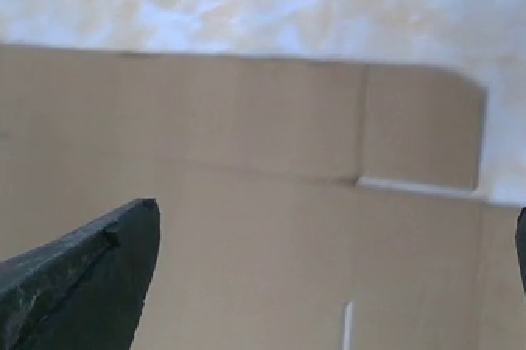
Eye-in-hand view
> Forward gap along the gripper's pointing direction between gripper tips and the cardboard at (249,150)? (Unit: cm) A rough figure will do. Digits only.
12
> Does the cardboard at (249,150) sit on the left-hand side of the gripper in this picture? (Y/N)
Y
